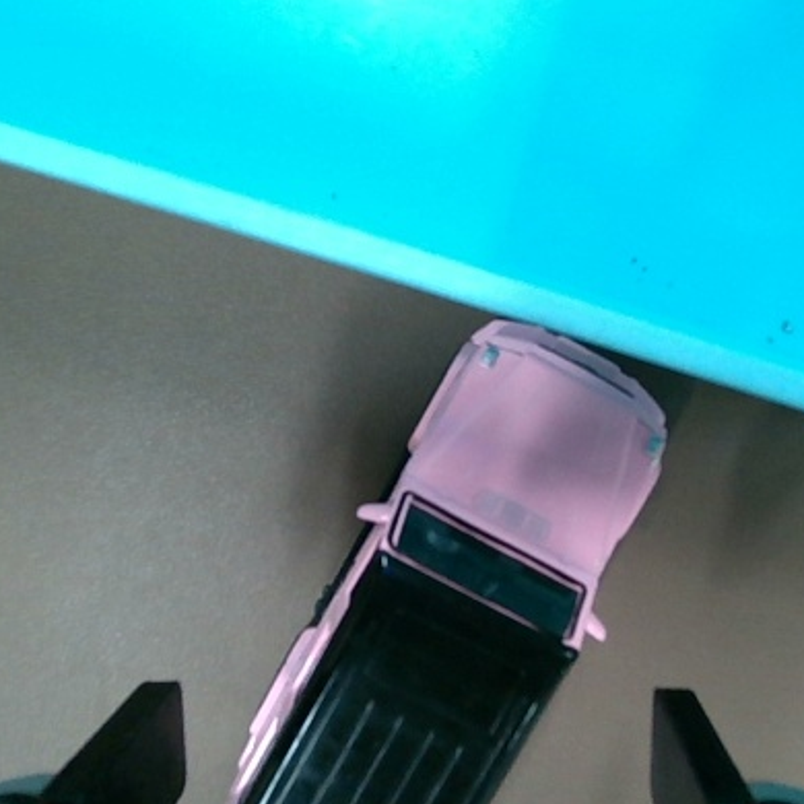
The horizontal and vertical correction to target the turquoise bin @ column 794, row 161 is 81 mm to the right and 113 mm up.
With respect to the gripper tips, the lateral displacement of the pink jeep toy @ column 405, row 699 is 2 mm to the left.
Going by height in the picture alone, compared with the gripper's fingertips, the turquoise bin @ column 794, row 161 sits higher.
